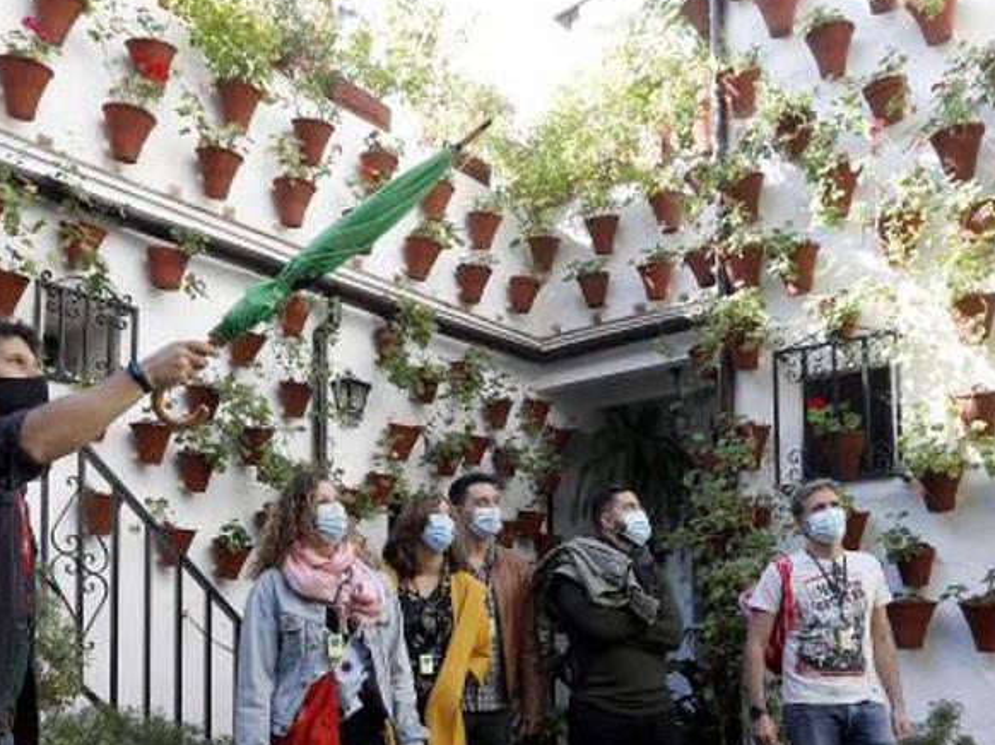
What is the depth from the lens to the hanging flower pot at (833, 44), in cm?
699.2
